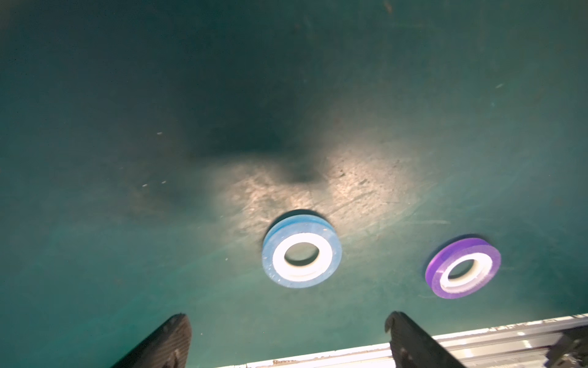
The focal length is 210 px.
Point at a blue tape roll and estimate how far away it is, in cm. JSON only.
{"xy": [297, 229], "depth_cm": 13.1}
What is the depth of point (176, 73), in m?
0.092
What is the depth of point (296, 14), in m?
0.087
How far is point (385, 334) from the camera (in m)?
0.211
